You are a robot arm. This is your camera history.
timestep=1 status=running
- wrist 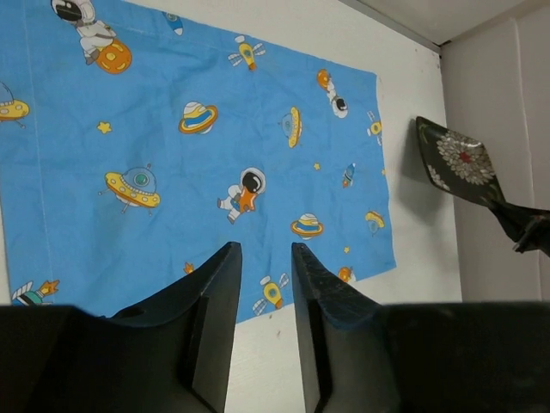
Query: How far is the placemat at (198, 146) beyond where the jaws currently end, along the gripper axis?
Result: Roughly 21.6 cm ahead of the tips.
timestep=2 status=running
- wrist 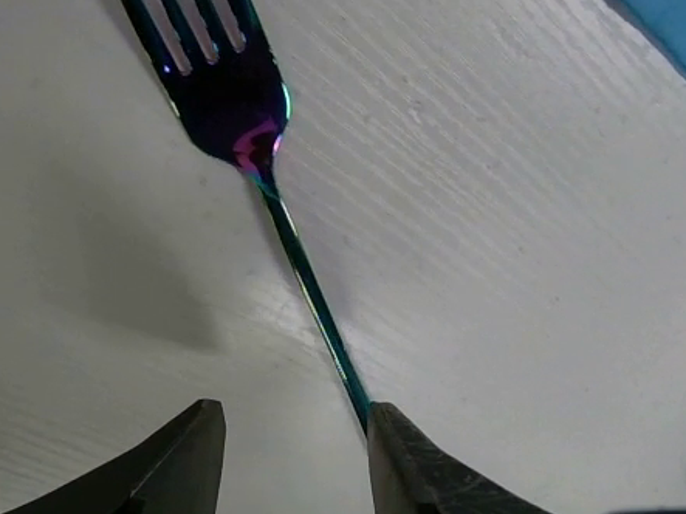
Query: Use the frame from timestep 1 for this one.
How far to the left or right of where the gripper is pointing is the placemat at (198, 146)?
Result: It's 8.2 cm to the left.
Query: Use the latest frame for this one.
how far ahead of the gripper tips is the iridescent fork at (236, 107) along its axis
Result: Looks like 3.9 cm.
